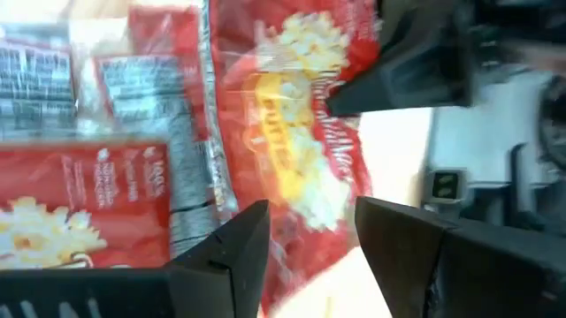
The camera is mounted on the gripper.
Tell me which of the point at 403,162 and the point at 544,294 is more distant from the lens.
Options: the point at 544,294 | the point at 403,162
the point at 403,162

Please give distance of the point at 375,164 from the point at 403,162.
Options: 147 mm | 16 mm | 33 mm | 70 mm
70 mm

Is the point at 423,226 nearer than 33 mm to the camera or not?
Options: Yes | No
No

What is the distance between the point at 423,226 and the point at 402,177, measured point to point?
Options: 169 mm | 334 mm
334 mm

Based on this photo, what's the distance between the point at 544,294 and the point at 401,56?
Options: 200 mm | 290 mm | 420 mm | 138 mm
138 mm

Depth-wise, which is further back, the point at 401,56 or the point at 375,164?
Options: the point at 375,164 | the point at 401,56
the point at 375,164

